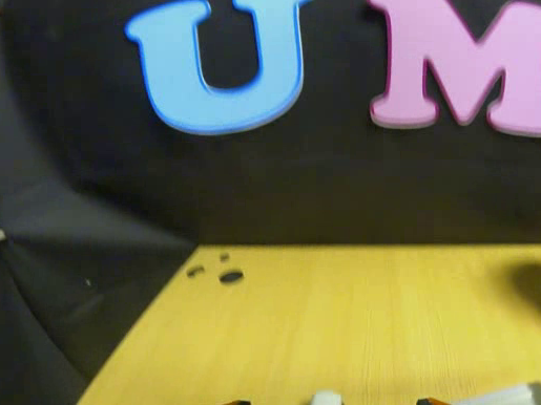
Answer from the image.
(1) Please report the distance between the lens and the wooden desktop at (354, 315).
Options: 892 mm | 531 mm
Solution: 531 mm
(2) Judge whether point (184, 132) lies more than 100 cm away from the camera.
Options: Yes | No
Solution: No
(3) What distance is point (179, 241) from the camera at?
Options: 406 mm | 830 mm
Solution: 830 mm
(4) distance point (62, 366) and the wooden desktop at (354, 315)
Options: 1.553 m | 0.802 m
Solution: 0.802 m
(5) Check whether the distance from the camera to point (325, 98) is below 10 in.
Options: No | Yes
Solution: No
